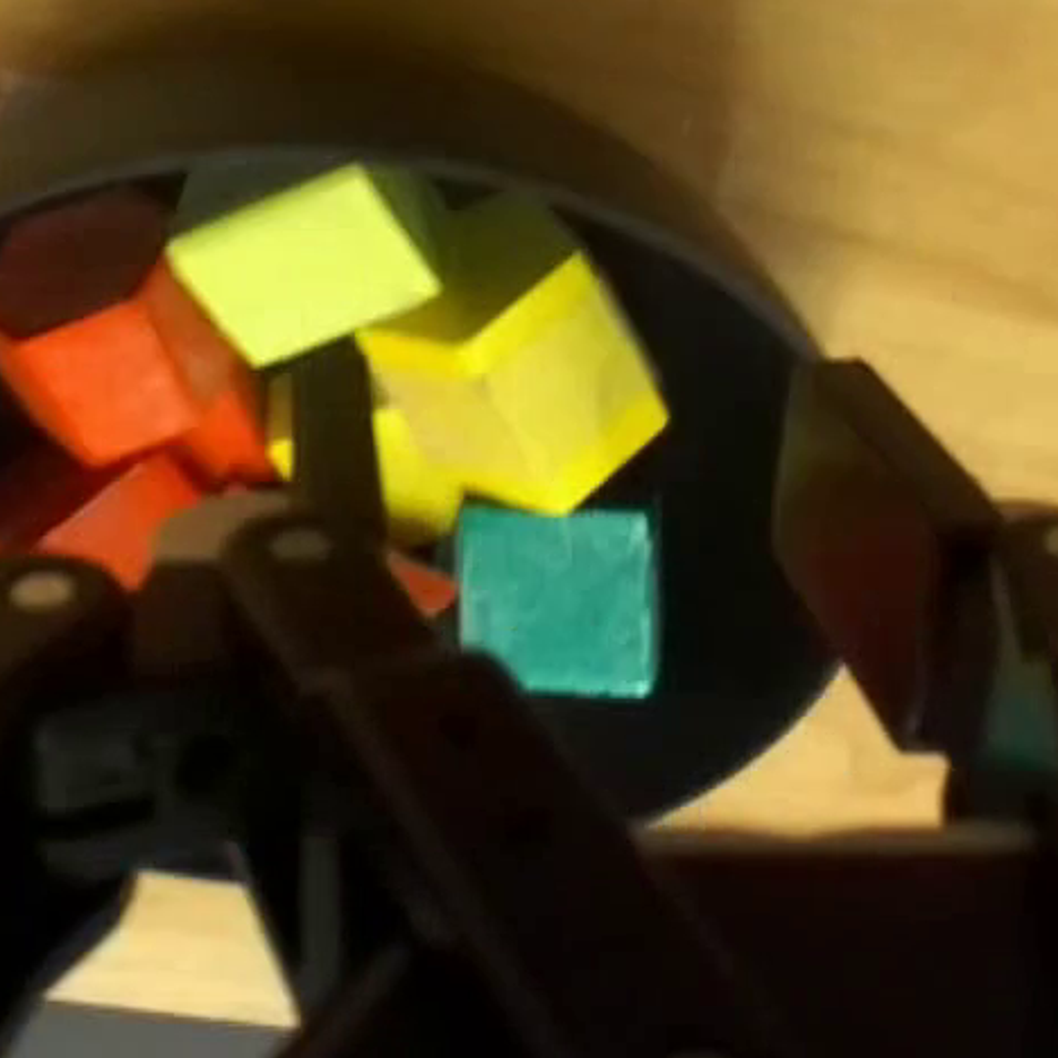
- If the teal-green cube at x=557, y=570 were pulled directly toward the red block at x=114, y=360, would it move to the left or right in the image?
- Left
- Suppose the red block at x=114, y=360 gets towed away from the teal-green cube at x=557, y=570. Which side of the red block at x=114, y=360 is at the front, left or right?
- Left
